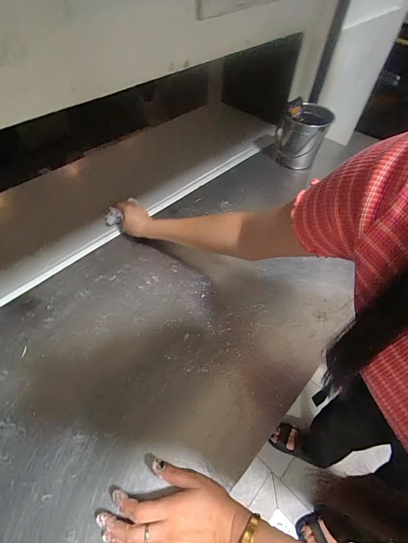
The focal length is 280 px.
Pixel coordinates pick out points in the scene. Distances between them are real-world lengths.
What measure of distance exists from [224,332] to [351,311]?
0.244 metres

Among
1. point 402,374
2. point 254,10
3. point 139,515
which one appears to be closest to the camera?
point 402,374

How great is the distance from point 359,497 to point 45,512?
3.563 feet

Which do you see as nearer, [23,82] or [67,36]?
[23,82]

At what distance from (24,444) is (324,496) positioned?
1.070 m

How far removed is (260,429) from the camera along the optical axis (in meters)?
0.410

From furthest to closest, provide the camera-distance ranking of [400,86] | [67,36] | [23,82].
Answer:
[400,86]
[67,36]
[23,82]

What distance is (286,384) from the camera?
45.1 centimetres

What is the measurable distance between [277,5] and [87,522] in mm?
1003

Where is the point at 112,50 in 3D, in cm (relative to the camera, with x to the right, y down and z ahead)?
(-17.9, -43.1, 54.6)

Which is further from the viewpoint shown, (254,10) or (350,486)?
(350,486)

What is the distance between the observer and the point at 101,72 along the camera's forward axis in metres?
0.603

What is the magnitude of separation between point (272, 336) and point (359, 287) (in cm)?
25.2

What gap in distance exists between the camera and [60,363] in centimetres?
45.2

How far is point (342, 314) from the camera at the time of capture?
523 millimetres

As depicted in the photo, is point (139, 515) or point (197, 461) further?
point (197, 461)

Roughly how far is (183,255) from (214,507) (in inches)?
16.56

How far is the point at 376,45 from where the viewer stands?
3.532 feet

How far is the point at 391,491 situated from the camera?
96.5 centimetres

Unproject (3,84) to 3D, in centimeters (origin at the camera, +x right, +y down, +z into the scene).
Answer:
(-26.0, -24.3, 36.3)

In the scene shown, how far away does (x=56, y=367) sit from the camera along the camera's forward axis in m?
0.449

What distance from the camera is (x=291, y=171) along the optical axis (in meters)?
0.811

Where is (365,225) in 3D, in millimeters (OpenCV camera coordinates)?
(137, -39, 237)
